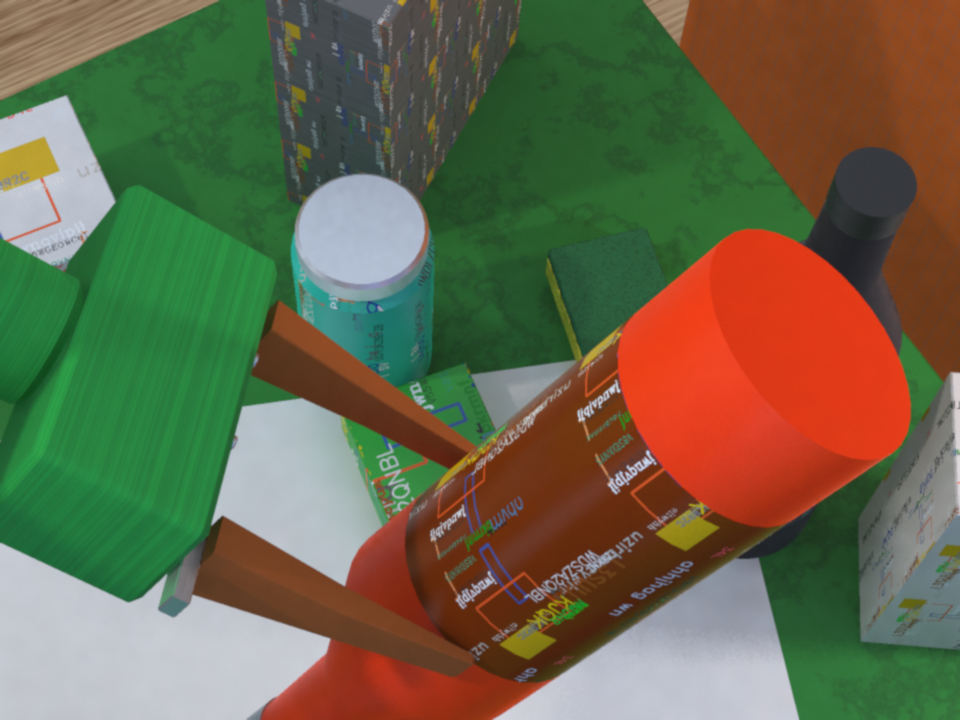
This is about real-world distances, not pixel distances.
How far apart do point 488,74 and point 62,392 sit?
0.557m

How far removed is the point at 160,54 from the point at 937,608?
52.9cm

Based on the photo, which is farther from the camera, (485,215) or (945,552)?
(485,215)

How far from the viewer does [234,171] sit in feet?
3.288

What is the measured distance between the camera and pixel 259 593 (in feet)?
1.756

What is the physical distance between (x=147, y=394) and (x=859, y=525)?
1.635ft

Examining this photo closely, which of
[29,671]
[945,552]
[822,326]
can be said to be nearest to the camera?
[822,326]

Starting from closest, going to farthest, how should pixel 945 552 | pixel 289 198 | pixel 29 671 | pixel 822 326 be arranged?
pixel 822 326 → pixel 945 552 → pixel 29 671 → pixel 289 198

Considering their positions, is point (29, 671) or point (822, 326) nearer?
point (822, 326)

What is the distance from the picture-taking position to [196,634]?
885mm

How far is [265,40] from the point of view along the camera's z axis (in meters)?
1.041

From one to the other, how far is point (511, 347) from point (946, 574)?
0.268 metres

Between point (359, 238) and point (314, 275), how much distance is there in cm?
2.7

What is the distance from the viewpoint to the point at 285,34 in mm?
851

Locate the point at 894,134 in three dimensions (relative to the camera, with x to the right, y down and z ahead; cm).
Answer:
(28.2, -15.3, 122.6)

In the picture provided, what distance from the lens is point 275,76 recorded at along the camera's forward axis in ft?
2.913

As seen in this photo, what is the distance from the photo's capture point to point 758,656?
890 mm

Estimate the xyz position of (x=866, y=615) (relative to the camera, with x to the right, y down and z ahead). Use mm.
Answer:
(190, 126, 887)

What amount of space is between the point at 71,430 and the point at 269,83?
22.02 inches

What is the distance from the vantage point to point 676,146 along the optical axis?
1020 millimetres

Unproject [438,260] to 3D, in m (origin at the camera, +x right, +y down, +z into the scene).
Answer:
(-0.023, -0.054, 0.982)

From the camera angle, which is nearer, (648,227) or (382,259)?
(382,259)

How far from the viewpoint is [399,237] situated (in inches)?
32.78
